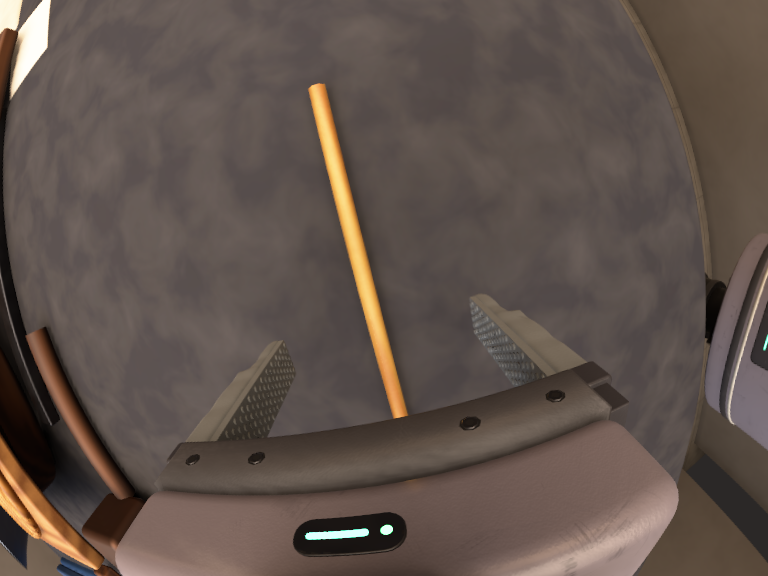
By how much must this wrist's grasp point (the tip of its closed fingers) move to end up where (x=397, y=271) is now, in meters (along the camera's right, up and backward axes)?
(0.012, 0.040, -0.033)

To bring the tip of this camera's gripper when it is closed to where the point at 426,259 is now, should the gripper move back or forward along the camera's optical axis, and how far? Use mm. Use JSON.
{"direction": "forward", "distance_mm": 31}

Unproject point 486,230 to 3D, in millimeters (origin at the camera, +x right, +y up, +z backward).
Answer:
(71, 40, -210)

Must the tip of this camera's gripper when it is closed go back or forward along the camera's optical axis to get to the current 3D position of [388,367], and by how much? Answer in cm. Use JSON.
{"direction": "forward", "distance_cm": 3.7}

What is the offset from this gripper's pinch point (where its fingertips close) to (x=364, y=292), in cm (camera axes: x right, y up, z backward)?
(-1.0, 2.6, -2.4)

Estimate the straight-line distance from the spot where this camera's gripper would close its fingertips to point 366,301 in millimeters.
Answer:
34

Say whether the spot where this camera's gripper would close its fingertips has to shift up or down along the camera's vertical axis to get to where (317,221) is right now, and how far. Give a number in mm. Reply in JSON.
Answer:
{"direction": "up", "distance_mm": 73}

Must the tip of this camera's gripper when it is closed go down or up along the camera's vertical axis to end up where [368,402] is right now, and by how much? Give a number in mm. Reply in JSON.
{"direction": "down", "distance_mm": 61}

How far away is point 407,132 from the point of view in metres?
0.194

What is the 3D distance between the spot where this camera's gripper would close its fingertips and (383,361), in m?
0.042

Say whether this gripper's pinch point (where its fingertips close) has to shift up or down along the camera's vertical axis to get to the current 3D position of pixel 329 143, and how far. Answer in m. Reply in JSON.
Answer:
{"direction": "up", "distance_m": 0.120}

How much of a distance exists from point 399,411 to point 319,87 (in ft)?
0.773

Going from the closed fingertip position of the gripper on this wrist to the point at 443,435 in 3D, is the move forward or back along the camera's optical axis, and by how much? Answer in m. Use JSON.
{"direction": "back", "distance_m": 0.122}

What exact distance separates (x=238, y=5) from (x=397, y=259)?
0.799 feet

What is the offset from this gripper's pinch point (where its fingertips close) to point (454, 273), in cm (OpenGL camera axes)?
(5.1, 3.9, -3.4)

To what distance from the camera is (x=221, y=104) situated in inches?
7.25

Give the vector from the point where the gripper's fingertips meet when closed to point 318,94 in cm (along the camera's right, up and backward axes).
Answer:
(-3.9, 15.3, 0.7)

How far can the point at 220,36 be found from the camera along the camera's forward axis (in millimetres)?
169

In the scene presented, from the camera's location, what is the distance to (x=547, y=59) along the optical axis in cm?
17.9
